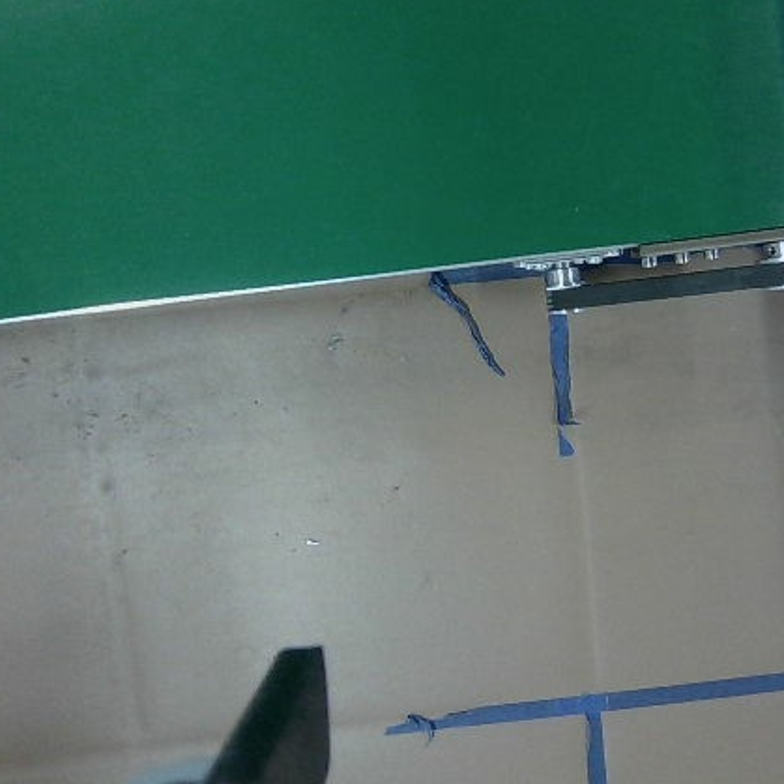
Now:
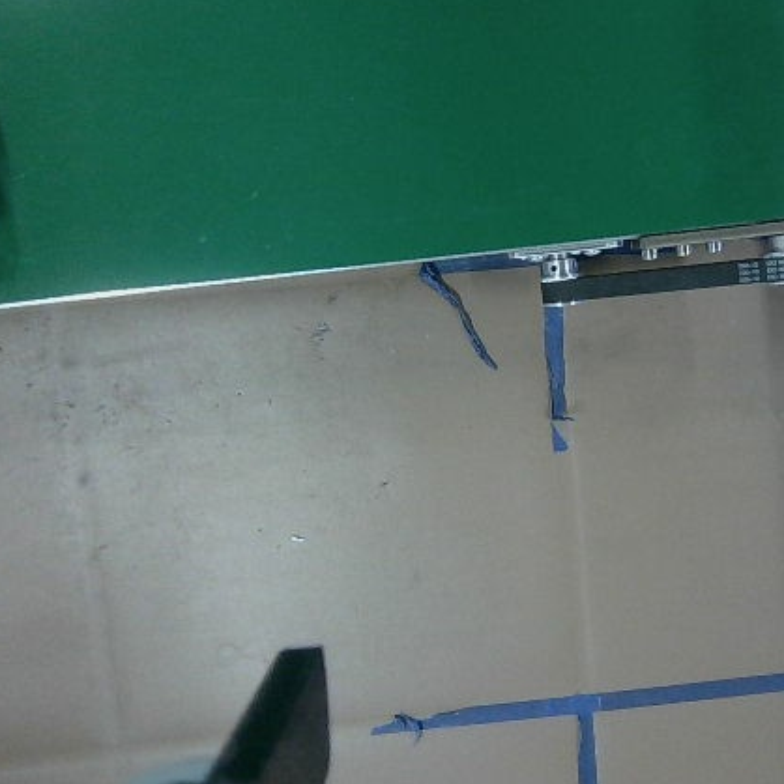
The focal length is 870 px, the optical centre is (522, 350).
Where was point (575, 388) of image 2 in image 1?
[580, 393]
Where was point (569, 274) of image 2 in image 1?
[573, 282]
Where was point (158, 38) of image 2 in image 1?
[179, 62]
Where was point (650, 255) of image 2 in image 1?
[650, 263]
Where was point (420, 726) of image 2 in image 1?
[432, 726]
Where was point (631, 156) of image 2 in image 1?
[630, 168]
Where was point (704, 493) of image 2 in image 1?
[707, 495]
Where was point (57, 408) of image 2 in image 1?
[81, 418]
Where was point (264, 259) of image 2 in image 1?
[280, 270]
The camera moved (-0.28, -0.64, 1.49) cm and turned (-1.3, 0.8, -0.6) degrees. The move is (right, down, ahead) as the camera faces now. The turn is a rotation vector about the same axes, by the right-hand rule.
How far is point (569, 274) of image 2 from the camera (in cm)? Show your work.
Match in image 1: (573, 282)
Lens distortion: small
Corrected for the turn = (573, 282) rotated by (1.3, -0.8, 0.6) degrees = (562, 263)
Disparity in y = 263 - 274 = -11 px
Pixels from centre = 263 - 350 = -87 px
Depth = (focal length × move down - pixels from centre × move ahead) / disparity = (870 × (-0.64) - (-87) × 1.49) / (-11) = (-556.8 - (-129.63)) / (-11) = -427.17 / (-11) = 38.8 cm
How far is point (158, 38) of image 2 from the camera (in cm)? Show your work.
Match in image 1: (179, 62)
Lens distortion: small
Corrected for the turn = (179, 62) rotated by (1.3, -0.8, 0.6) degrees = (165, 35)
Disparity in x = 165 - 158 = 7 px, too small to triangulate
Depth by eye ≈ 35.5 cm
